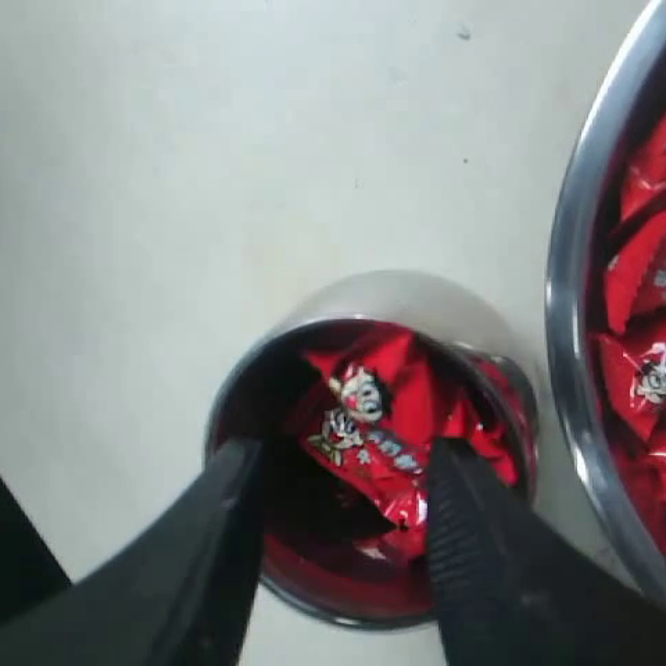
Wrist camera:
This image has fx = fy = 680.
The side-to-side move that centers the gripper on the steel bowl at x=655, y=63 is 3 in right.
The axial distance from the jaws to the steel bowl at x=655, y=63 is 2 in.
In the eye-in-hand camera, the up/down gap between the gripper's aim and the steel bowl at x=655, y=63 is 3 in up.
